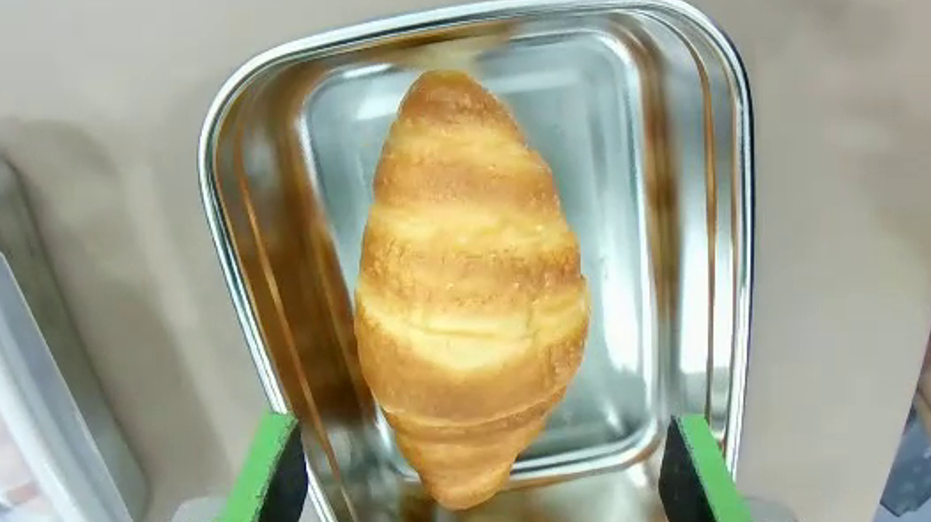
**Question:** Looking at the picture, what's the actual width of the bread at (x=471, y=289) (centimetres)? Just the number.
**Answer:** 6.4

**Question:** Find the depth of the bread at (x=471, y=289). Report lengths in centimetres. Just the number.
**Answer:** 16.0

